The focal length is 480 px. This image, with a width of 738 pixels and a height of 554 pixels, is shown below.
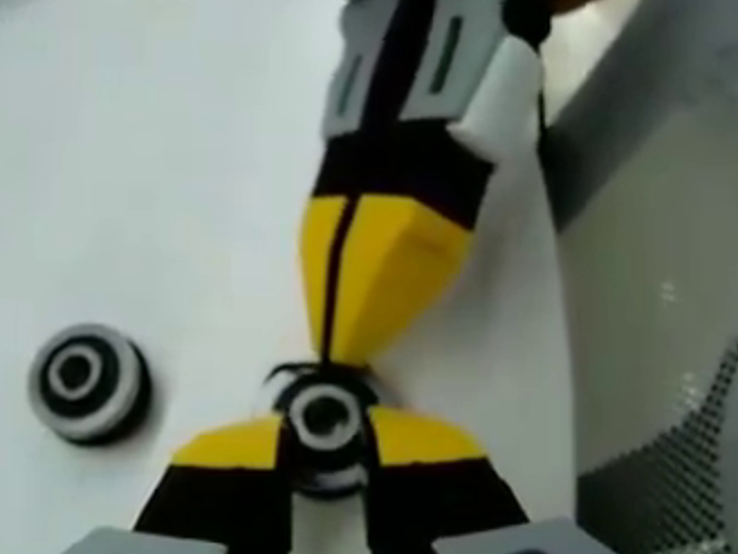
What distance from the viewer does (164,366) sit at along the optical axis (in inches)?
6.14

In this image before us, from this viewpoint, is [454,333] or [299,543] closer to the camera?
[299,543]

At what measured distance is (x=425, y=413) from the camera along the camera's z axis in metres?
0.151

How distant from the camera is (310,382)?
0.136 metres

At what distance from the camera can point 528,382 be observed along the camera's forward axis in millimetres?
158

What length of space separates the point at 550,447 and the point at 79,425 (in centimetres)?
14.8

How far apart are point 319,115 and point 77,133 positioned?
145mm

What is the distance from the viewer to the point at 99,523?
121 mm

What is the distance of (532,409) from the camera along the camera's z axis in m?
0.152

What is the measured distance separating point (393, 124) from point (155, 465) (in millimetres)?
129

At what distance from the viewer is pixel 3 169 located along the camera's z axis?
21.5 cm

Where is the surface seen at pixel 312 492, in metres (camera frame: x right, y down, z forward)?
(-0.014, 0.062, 0.126)

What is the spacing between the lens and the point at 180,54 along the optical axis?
0.283 meters

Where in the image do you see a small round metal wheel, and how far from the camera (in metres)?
(326, 416), 0.136 metres

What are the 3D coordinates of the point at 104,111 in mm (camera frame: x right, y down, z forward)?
(-160, -97, 244)

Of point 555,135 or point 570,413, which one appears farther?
point 555,135

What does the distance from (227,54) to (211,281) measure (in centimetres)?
18.2

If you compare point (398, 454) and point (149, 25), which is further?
point (149, 25)
